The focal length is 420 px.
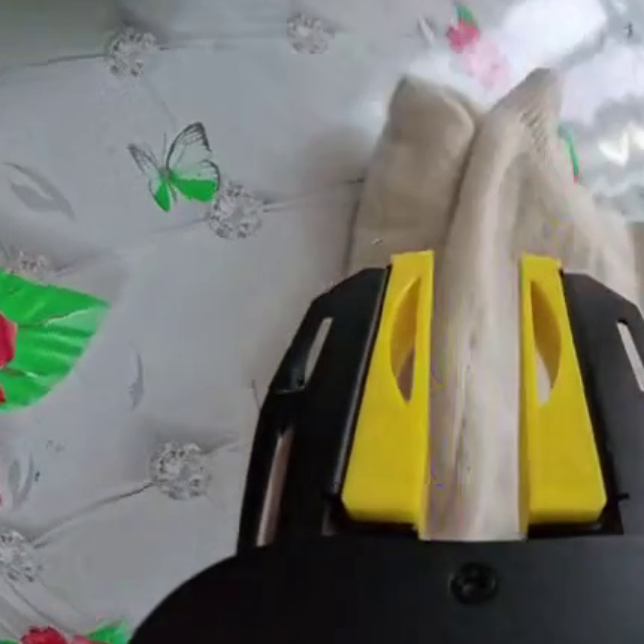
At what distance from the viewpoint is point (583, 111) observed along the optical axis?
37.0 cm

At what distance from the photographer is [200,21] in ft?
0.723

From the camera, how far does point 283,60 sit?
0.242m

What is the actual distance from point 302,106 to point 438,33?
0.155m

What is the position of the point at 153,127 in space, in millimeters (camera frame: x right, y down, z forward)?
(-99, -99, 215)

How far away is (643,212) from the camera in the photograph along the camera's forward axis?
410 millimetres

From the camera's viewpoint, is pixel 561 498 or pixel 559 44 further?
pixel 559 44

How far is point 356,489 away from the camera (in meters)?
0.071

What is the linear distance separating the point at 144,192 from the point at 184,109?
0.051 metres

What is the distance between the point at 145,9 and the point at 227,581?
0.915ft

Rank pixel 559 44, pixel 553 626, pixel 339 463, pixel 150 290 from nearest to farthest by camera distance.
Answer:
pixel 553 626 < pixel 339 463 < pixel 150 290 < pixel 559 44

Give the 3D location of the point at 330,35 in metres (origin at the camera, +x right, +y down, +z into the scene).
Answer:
(-0.008, -0.195, 0.254)

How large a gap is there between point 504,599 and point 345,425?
4.2cm

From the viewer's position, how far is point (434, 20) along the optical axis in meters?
0.289

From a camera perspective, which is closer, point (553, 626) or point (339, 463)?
point (553, 626)

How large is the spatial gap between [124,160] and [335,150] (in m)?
0.127

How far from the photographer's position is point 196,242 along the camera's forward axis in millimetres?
226

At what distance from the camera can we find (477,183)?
0.201 meters

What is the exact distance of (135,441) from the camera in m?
0.212

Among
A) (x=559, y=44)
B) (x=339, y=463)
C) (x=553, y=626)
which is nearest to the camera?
(x=553, y=626)

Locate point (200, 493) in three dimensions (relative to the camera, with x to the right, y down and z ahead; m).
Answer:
(-0.070, 0.091, 0.223)

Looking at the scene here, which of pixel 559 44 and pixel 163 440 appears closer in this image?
pixel 163 440

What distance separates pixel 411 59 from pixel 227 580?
1.097 ft
